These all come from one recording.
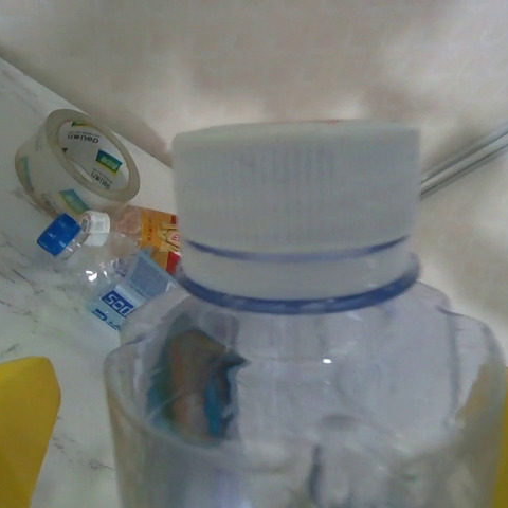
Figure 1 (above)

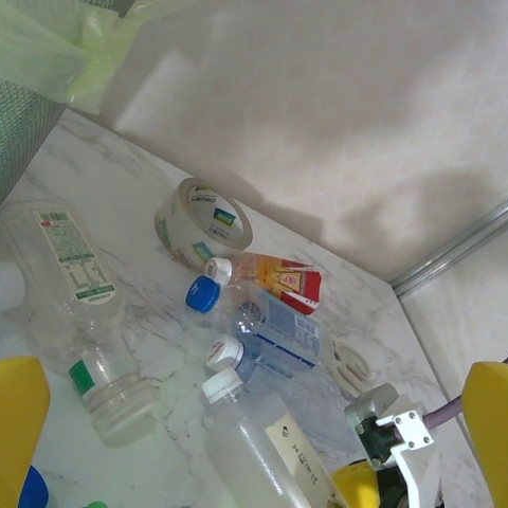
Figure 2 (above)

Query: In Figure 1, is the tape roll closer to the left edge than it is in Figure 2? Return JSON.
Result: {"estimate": "yes"}
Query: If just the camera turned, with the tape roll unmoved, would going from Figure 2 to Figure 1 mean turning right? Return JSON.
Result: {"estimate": "yes"}
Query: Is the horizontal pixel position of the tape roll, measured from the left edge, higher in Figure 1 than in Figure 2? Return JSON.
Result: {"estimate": "no"}
